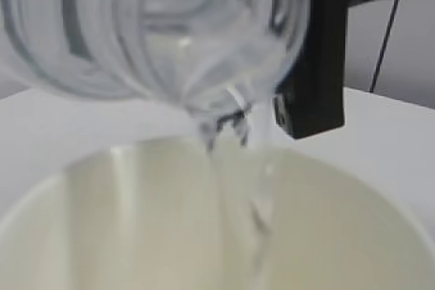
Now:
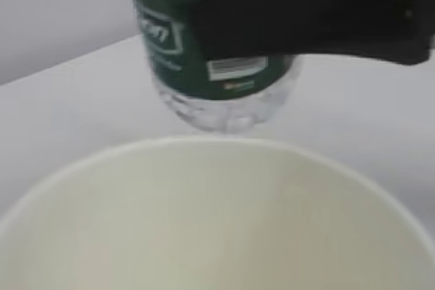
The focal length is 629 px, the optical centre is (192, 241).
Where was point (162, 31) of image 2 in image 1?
moved
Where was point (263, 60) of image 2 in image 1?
moved
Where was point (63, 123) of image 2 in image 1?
out of view
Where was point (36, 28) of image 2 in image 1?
out of view
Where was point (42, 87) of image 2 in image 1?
out of view
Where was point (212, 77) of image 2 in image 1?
moved
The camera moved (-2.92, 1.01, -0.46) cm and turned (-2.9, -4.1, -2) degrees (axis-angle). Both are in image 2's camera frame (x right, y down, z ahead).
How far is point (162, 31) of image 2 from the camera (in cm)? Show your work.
In image 1: it moved, so can't triangulate
Depth by eye ≈ 20.9 cm
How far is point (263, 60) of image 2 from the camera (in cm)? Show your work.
In image 1: it moved, so can't triangulate
Depth by eye ≈ 21.4 cm
